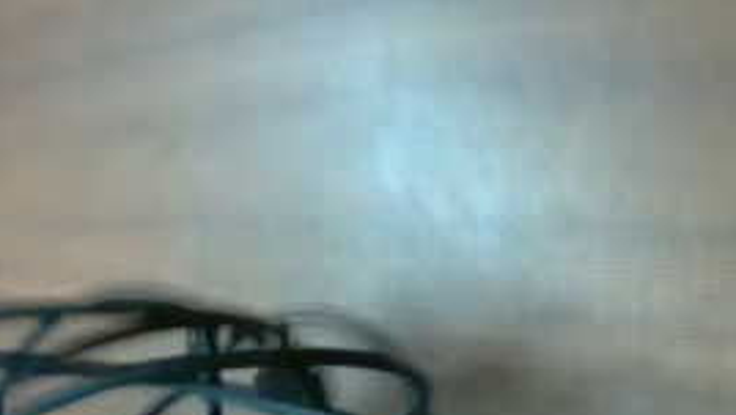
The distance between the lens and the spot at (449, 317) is 38 cm.
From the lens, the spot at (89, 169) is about 55 cm away.
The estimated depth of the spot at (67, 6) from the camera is 58 cm.
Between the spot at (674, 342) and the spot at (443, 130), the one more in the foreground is the spot at (674, 342).
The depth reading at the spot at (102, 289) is 54 cm.
